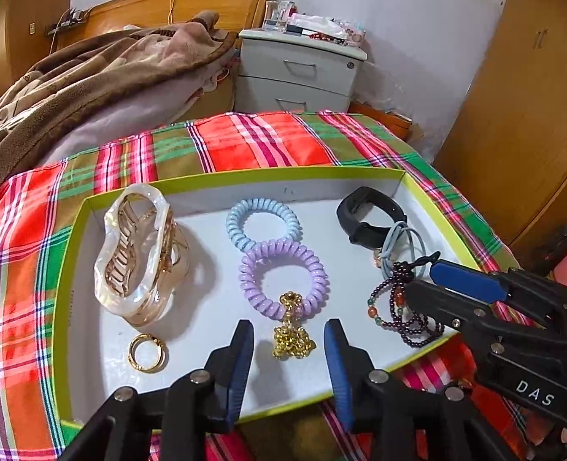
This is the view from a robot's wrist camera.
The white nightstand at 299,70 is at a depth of 72.1 centimetres.
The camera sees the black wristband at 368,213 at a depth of 22.2 centimetres.
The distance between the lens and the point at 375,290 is 16.1 centimetres.
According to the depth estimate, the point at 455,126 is 105.1 centimetres from the camera.
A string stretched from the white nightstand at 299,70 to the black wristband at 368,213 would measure 70.9 centimetres.
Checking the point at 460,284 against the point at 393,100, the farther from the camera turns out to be the point at 393,100.
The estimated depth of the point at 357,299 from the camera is 16.1 centimetres.
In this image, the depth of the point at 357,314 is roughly 15.4 centimetres.
